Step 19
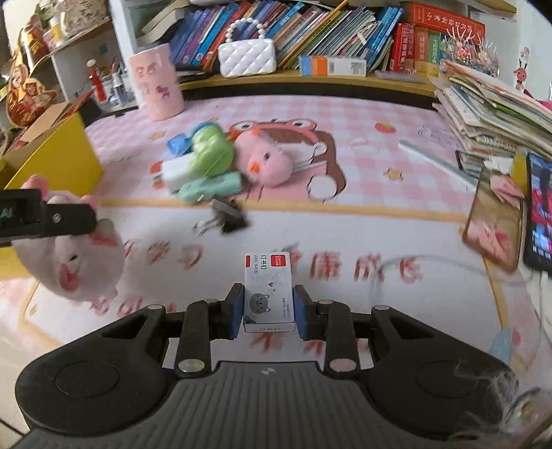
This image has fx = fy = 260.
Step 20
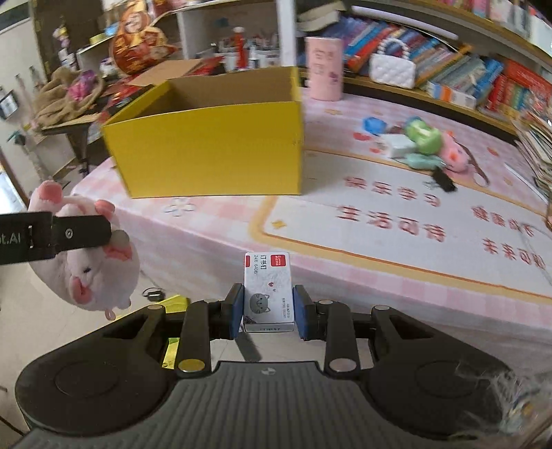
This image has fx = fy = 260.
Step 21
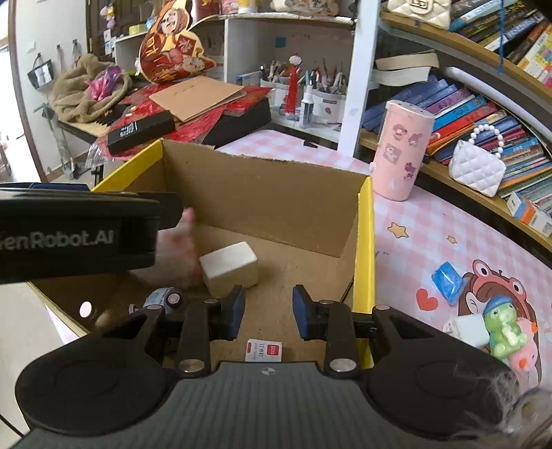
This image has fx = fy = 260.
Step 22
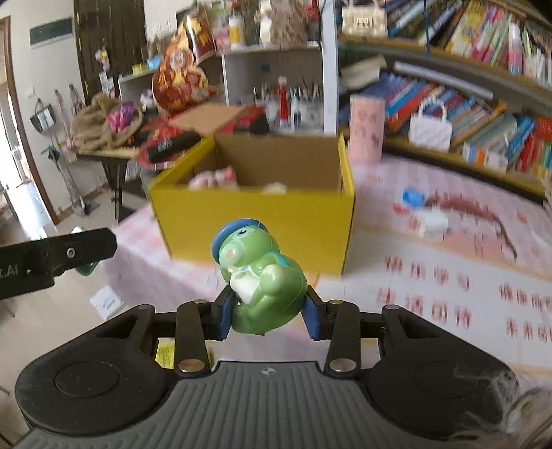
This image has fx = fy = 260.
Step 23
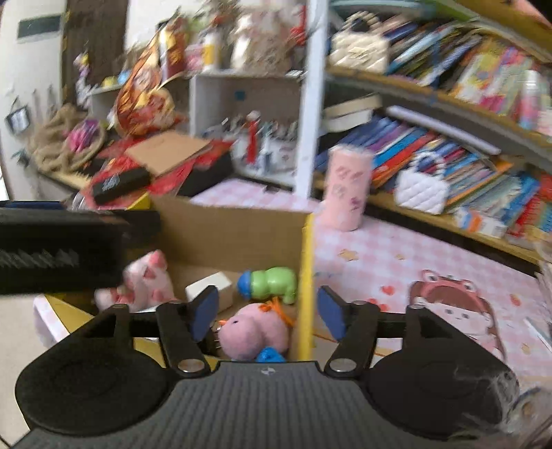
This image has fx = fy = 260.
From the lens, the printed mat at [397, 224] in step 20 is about 27cm away.
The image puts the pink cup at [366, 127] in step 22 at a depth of 54cm.
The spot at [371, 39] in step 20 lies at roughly 54cm from the camera.
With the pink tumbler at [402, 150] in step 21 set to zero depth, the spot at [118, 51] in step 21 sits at 53cm.
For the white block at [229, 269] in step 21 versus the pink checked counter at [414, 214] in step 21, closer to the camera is the white block.
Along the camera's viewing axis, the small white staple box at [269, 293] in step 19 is 12cm out.
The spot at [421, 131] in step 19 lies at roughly 36cm from the camera.
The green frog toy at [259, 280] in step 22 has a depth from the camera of 11cm.
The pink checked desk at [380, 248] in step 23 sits 47cm from the camera.
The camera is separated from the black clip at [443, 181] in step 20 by 31cm.
